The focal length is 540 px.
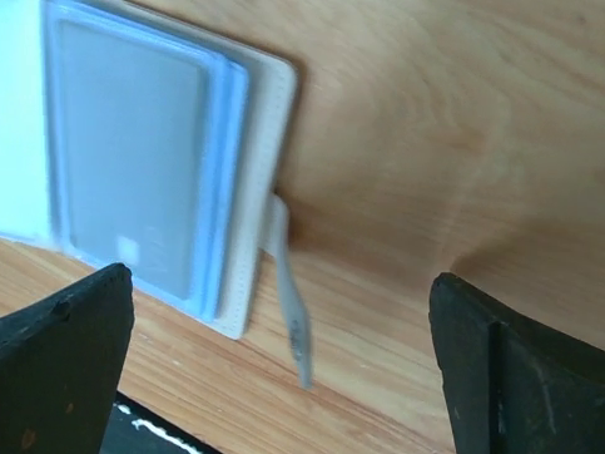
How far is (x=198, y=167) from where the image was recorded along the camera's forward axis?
6.37 inches

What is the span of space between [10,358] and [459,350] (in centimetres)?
8.9

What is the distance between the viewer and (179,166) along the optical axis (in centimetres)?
16.4

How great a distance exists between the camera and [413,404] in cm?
18.0

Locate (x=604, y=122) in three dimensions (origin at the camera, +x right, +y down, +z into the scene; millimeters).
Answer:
(68, -24, 120)

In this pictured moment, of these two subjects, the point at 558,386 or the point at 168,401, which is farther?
the point at 168,401

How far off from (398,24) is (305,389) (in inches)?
5.15

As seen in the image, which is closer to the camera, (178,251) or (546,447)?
(546,447)

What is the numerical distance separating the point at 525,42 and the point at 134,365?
199 millimetres

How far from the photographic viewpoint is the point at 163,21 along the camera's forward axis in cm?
15.5

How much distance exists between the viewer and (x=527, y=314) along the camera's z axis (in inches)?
5.83

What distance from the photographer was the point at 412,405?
0.180 meters

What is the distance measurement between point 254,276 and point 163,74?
71 mm

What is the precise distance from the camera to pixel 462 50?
125 mm

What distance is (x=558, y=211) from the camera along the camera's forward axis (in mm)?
133

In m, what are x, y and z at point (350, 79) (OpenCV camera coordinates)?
(0.012, -0.039, 0.140)

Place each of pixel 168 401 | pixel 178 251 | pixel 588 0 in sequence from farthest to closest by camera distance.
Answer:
pixel 168 401 > pixel 178 251 > pixel 588 0

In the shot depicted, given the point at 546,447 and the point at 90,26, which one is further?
the point at 90,26

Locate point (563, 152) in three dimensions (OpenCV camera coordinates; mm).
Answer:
(62, -18, 126)

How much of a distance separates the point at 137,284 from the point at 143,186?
4.3cm

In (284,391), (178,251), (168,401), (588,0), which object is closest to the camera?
(588,0)

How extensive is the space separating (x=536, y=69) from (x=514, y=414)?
76 millimetres

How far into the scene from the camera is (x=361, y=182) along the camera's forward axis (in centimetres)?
15.2
